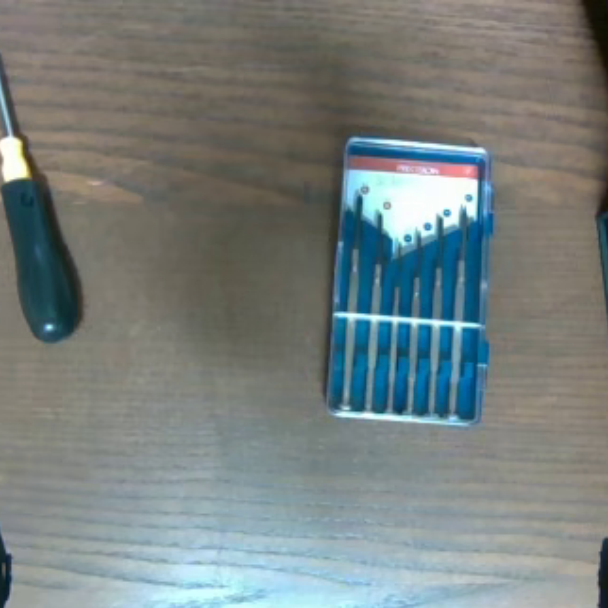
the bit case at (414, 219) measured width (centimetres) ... 7.1
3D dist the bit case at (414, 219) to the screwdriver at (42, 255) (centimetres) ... 17.3
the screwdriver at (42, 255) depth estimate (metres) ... 0.275
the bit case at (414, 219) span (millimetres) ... 134
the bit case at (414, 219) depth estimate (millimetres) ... 296
